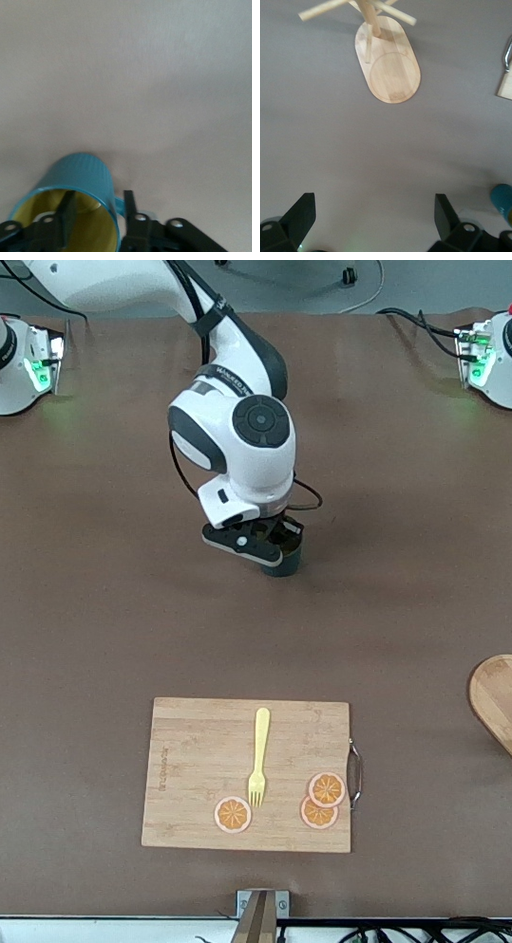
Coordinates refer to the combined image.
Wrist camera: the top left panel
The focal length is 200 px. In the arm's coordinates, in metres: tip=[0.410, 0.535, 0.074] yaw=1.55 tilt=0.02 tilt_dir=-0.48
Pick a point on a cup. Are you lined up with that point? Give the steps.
Cup: pixel (80, 170)
Where the gripper would land: (103, 170)
Gap right in the image ≈ -0.016 m
Gap up in the image ≈ 0.020 m
Image right, in the arm's axes = (cos(yaw), sin(yaw)) = (cos(1.55), sin(1.55)) = (0.021, 1.000)
Image up, in the arm's axes = (-sin(yaw), cos(yaw)) = (-1.000, 0.021)
Move = gap right × image right + gap up × image up = -0.016 × (0.021, 1.000) + 0.020 × (-1.000, 0.021) = (-0.020, -0.016) m
Goal = tip + move = (0.410, 0.535) + (-0.020, -0.016) = (0.390, 0.519) m
Distance to move = √((-0.020)² + (-0.016)²) = 0.026 m
Lined up (within 0.02 m)? 0.026 ≥ 0.02, so no
